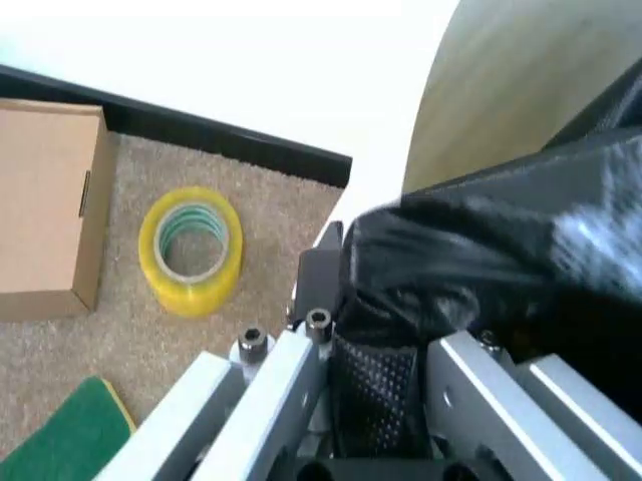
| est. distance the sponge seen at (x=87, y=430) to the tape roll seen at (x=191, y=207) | 21.3 cm. |
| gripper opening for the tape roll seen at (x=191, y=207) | 11.9 cm. |
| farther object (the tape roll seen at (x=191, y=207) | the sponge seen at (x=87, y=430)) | The tape roll. |
